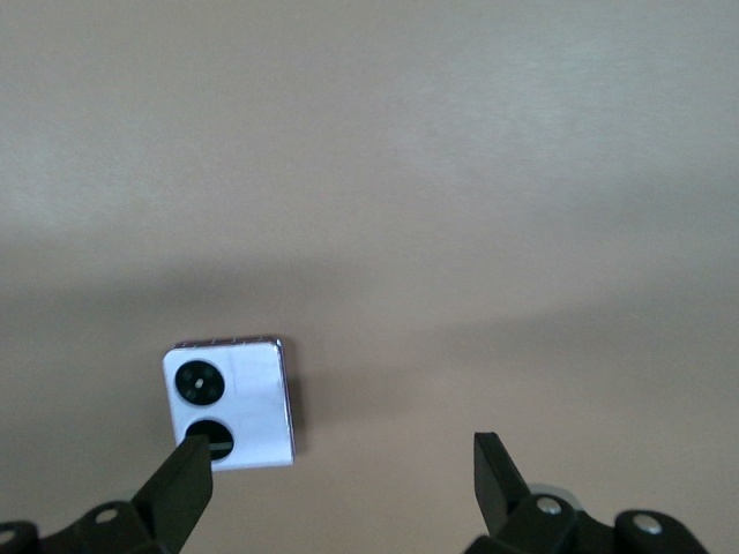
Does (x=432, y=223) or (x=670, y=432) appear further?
(x=670, y=432)

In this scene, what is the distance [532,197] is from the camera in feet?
0.89

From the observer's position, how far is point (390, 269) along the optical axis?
0.915 ft

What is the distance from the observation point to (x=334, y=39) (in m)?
0.26

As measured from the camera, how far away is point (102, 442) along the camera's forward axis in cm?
30.0

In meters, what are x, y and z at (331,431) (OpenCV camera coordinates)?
(-0.027, 0.102, 0.299)

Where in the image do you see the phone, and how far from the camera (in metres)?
(229, 402), 0.275 metres

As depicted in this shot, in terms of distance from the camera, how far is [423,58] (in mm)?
257

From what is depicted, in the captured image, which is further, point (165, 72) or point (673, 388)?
point (673, 388)

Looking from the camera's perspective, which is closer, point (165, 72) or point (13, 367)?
point (165, 72)

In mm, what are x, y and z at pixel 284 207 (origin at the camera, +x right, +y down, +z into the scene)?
(-53, -44, 272)

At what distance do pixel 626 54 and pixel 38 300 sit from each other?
389mm

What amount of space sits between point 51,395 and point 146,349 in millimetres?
74

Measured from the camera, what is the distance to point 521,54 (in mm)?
257

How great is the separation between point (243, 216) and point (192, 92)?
77 mm

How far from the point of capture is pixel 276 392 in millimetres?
275

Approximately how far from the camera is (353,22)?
0.25 m
